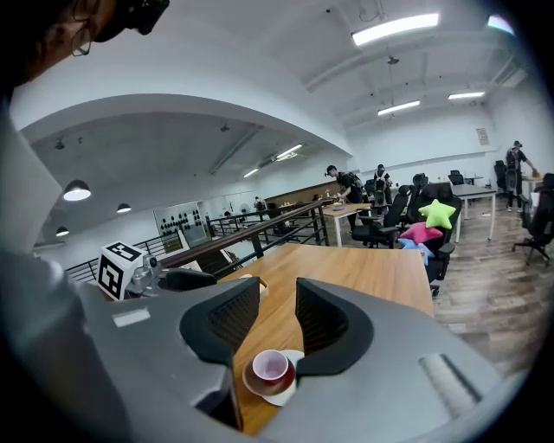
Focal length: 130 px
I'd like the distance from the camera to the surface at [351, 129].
Close to 4.26 m.
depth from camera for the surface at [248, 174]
It's roughly 6.46 m from the lens.
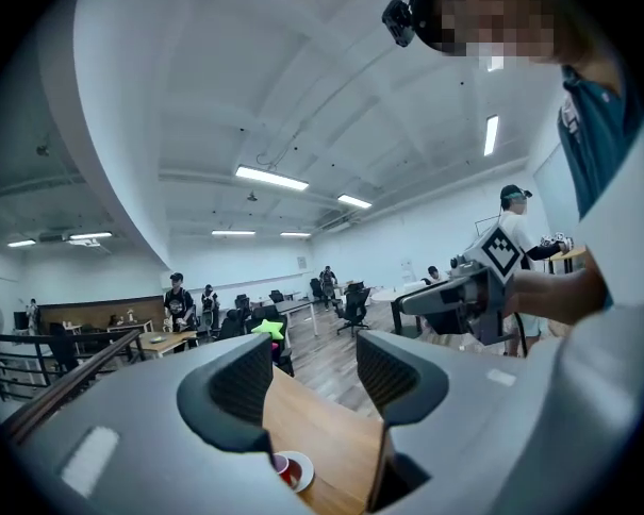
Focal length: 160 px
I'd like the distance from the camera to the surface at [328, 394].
Close to 1.48 m.
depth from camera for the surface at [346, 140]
It's roughly 2.88 m from the lens.
